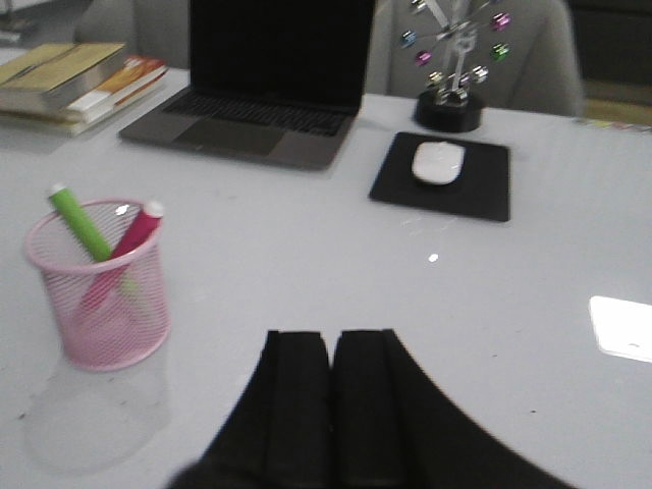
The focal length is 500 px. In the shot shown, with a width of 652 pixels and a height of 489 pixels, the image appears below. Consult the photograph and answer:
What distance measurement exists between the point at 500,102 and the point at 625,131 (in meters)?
0.25

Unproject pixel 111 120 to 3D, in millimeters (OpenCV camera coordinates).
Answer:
(-319, -169, 764)

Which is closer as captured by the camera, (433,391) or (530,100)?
(433,391)

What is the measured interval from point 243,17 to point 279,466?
82.6 cm

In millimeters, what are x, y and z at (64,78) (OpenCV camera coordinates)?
(-355, -212, 696)

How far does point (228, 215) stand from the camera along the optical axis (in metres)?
0.56

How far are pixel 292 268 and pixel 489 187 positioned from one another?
0.30 m

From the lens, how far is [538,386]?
384mm

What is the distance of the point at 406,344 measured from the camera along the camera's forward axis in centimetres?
41.3

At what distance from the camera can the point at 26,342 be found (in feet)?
1.32

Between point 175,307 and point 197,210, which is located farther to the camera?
point 197,210

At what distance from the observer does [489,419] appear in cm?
35.9

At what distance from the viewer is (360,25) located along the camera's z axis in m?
0.77

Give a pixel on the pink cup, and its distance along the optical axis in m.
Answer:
(98,295), 0.343 m

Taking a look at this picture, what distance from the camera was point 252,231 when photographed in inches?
21.23

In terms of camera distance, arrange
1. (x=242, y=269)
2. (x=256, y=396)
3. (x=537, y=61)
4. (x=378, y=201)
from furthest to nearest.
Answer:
(x=537, y=61), (x=378, y=201), (x=242, y=269), (x=256, y=396)

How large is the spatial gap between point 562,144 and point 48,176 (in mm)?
714

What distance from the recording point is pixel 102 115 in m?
0.75
